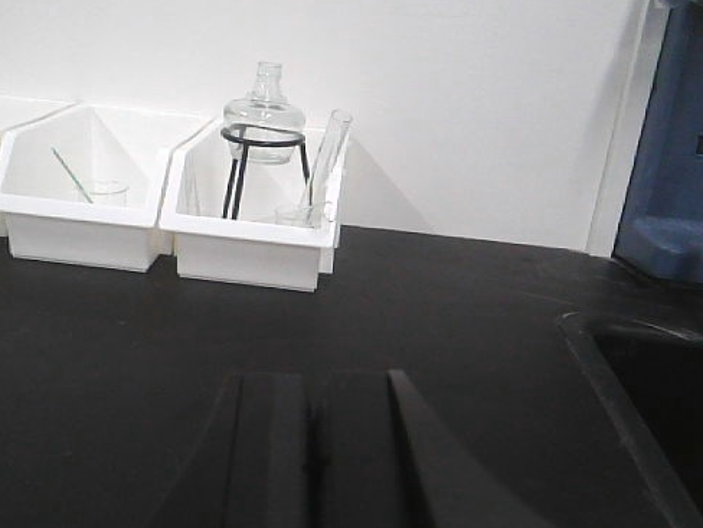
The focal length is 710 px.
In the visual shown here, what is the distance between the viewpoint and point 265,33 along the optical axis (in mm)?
779

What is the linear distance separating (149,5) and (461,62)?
351 millimetres

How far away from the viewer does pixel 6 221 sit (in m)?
0.626

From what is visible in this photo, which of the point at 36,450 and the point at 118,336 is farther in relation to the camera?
the point at 118,336

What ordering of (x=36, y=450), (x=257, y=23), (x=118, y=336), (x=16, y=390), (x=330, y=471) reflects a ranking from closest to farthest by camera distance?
1. (x=330, y=471)
2. (x=36, y=450)
3. (x=16, y=390)
4. (x=118, y=336)
5. (x=257, y=23)

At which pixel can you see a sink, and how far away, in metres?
(689,401), 0.557 metres

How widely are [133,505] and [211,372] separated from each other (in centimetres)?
14.1

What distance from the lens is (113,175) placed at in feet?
2.668

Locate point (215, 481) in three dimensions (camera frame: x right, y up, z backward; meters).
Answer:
(-0.016, -0.026, -0.087)

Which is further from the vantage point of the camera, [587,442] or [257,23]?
[257,23]

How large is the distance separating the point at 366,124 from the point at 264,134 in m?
0.199

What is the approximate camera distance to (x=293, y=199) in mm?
755

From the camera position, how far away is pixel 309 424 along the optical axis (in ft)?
0.325

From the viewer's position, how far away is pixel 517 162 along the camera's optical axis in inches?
32.60

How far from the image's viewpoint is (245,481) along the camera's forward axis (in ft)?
0.281

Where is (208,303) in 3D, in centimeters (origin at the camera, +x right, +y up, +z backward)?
(-12.2, -3.4, -60.5)

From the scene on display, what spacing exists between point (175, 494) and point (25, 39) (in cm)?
83.1

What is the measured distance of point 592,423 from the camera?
0.512 meters
